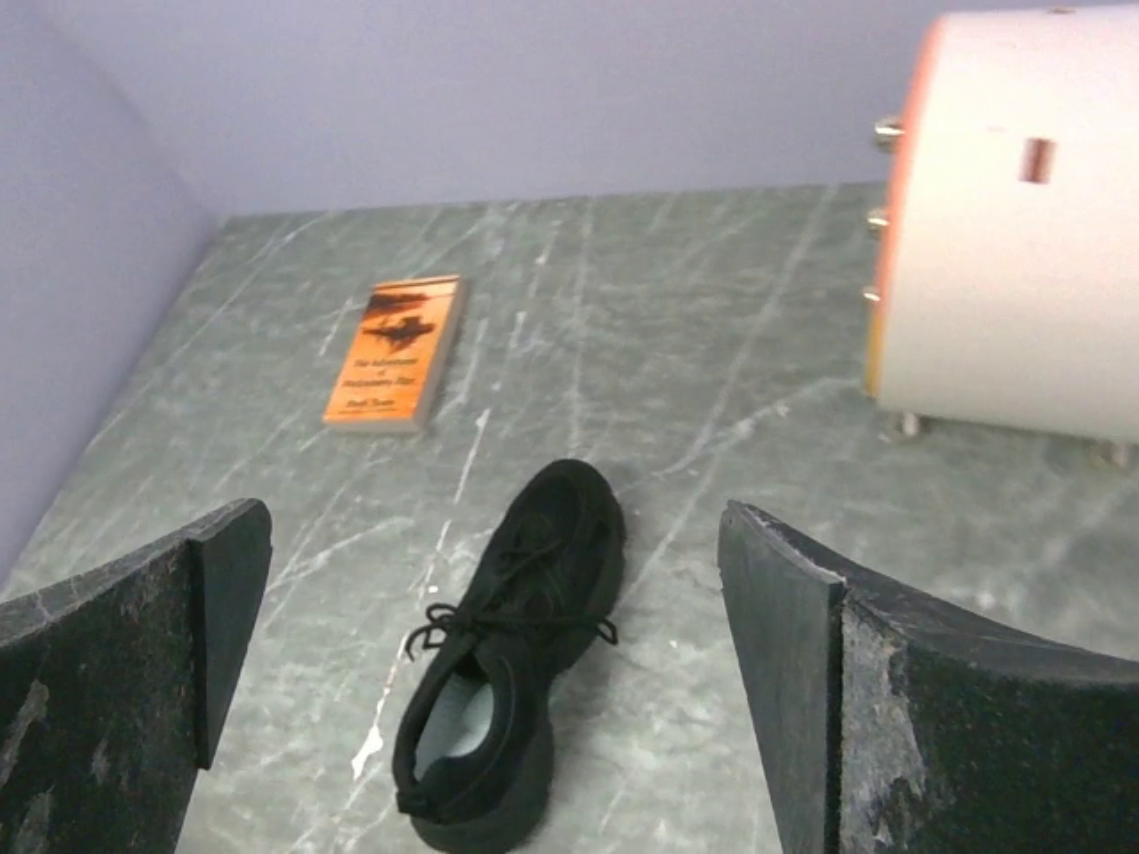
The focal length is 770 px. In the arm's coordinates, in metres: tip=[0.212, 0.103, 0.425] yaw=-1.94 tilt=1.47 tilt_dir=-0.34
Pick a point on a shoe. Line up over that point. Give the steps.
Shoe: at (516, 632)
Going straight down, the gripper lands at: (736, 813)
Error right in the picture ≈ -0.114 m
Error up in the picture ≈ 0.102 m
Picture right, in the arm's axes = (cos(yaw), sin(yaw)) = (cos(-1.94), sin(-1.94)) = (-0.361, -0.933)
Picture up, in the arm's axes = (-sin(yaw), cos(yaw)) = (0.933, -0.361)
Move = error right × picture right + error up × picture up = -0.114 × (-0.361, -0.933) + 0.102 × (0.933, -0.361) = (0.136, 0.070) m
Target = tip + move = (0.212, 0.103) + (0.136, 0.070) = (0.348, 0.173) m
Length of the move = √(0.136² + 0.070²) = 0.153 m
Lined up before moving (within 0.02 m)? 0.153 ≥ 0.02, so no
